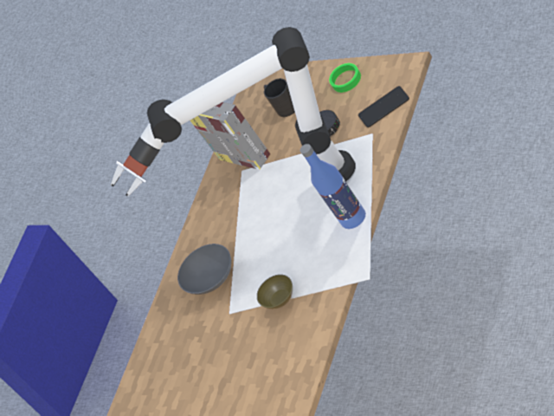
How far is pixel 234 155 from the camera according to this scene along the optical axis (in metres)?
4.660

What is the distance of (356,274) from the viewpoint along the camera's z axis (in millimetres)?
4234

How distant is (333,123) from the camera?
458.0 cm

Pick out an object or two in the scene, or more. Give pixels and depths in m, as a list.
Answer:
- phone (383,107): 4.563 m
- bottle (334,190): 4.229 m

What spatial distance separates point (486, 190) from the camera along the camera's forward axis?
5408mm

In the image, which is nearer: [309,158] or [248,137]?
[309,158]

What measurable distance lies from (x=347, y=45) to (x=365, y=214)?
1.932 meters

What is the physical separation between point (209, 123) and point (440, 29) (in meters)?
1.690

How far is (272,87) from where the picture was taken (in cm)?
473.9

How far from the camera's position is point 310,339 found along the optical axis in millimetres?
4173

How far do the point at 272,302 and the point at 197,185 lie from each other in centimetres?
182.1

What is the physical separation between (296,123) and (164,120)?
36.9 centimetres

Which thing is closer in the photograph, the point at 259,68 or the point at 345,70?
the point at 259,68

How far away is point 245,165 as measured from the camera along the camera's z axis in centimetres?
467.3

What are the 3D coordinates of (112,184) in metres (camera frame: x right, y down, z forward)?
(-0.440, -0.064, 4.351)

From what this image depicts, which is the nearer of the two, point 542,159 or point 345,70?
point 345,70

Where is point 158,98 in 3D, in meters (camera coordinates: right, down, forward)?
(-0.473, -0.439, 6.497)

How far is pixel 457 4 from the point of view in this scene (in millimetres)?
6031
